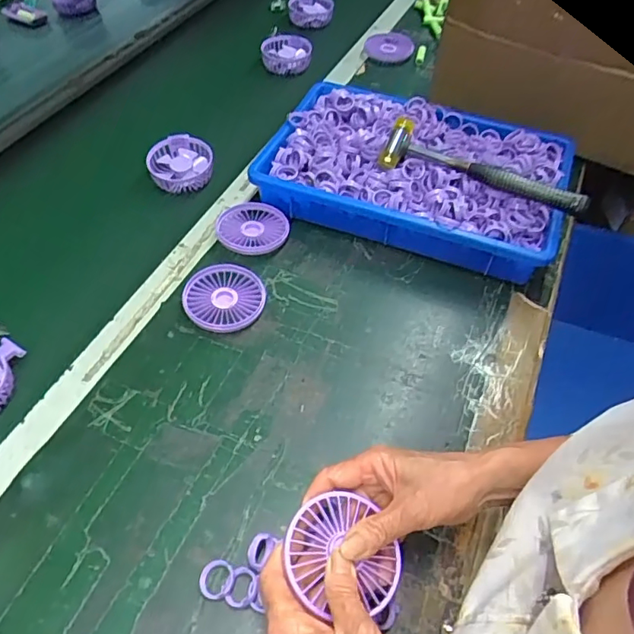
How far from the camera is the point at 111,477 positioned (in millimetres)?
472

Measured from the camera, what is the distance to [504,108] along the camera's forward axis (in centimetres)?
87.8

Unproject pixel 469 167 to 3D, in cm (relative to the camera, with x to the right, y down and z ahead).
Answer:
(17.7, -17.3, 62.3)

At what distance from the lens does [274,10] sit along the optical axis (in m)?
1.141

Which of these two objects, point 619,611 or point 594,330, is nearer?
point 619,611

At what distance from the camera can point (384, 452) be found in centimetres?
41.3

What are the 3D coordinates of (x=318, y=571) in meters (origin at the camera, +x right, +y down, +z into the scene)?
(0.001, 0.179, 0.377)

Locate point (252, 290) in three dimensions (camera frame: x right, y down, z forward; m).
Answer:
(-0.073, -0.029, 0.601)

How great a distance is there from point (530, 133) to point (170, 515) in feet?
2.072

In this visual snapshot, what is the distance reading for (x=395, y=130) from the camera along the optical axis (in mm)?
650

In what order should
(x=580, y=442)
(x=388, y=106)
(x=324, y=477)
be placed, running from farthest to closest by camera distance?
(x=388, y=106)
(x=324, y=477)
(x=580, y=442)

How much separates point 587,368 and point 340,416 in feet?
2.924

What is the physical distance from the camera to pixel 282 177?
67.3 cm

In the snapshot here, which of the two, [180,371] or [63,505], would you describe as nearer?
[63,505]

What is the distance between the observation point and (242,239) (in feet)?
2.105

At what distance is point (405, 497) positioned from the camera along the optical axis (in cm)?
39.2

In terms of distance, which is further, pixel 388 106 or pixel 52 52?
pixel 52 52

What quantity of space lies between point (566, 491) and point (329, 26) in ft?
3.477

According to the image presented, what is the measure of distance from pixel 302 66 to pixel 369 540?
0.849 m

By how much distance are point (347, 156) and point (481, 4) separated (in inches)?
10.46

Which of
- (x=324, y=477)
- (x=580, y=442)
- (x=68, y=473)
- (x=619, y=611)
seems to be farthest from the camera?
(x=68, y=473)

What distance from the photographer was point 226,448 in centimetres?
49.3

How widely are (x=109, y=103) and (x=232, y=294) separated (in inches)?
27.90
